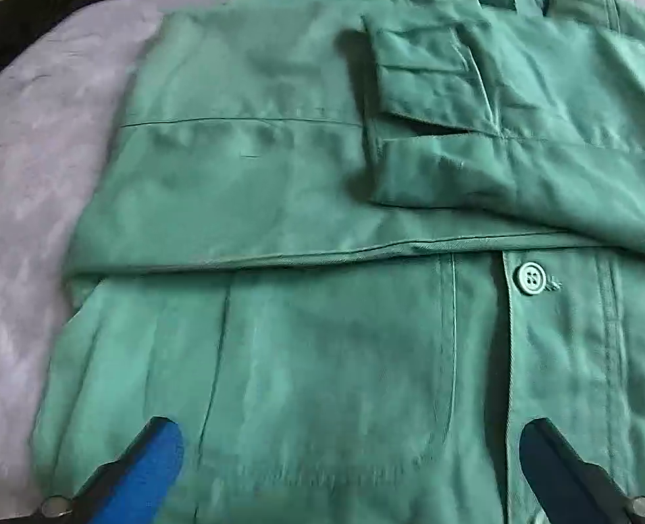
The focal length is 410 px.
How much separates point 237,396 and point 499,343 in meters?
0.118

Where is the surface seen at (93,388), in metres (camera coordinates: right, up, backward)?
(-0.115, -0.060, -0.173)

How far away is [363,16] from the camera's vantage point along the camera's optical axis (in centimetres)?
23.6

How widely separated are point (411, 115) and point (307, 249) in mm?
89

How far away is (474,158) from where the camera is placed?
18.2 centimetres

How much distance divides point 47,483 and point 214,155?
0.206 meters

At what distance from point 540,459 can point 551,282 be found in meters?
0.106

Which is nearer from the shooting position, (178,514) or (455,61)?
(178,514)

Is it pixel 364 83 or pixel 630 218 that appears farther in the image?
pixel 364 83

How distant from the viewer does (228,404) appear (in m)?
0.172

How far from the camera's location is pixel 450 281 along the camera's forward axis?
6.93 inches

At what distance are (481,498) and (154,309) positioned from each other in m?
0.177

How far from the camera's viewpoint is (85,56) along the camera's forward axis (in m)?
0.291

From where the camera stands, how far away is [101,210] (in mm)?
218

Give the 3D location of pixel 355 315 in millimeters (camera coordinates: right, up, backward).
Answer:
(15, -24, -180)

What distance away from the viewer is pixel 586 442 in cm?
13.4

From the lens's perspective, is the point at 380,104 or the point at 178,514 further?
the point at 380,104

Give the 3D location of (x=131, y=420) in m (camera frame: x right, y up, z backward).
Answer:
(-0.094, -0.074, -0.171)

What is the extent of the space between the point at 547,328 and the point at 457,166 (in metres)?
0.085

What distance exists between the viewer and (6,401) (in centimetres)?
18.9

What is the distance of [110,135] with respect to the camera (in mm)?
259
